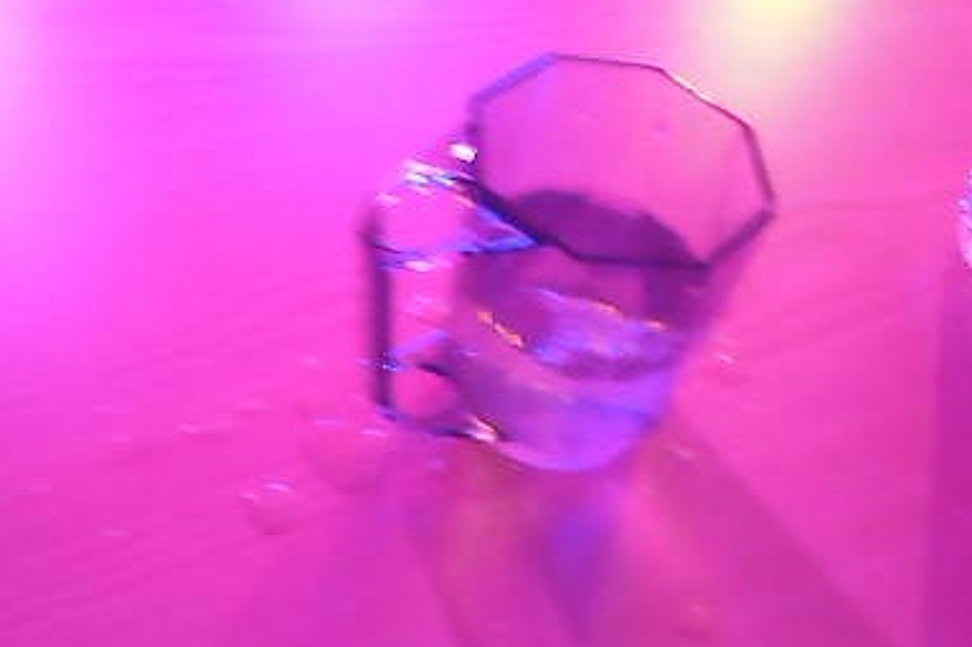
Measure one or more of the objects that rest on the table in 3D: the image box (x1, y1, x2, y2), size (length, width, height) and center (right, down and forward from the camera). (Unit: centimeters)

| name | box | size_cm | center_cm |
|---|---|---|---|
| clear glass mug | [363, 56, 774, 469] | [10.9, 7.8, 10.4] | [1.1, -1.5, 33.2] |

